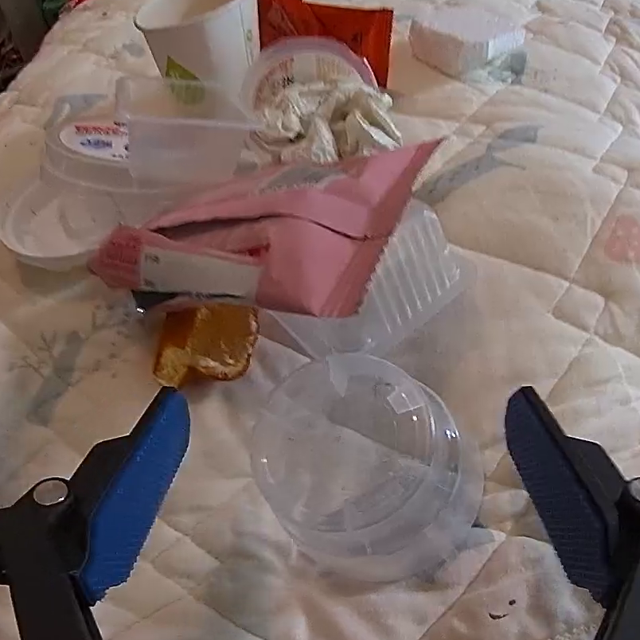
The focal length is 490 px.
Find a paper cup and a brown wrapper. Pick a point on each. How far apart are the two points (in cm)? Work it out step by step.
Paper cup: at (201, 41), depth ≈ 22.1 cm
Brown wrapper: at (208, 341), depth ≈ 16.4 cm
Difference in the image plane ≈ 14.1 cm
Depth difference = 22.1 - 16.4 = 5.7 cm
Distance = sqrt(difference in the image plane^2 + depth difference^2) = sqrt(14.1^2 + 5.7^2) = 15.2 cm
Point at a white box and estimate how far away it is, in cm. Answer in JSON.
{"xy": [464, 39], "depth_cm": 27.3}
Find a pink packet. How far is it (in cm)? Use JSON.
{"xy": [296, 233], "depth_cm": 12.4}
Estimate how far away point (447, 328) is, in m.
0.167
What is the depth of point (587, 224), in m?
0.182
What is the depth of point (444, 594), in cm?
11.5
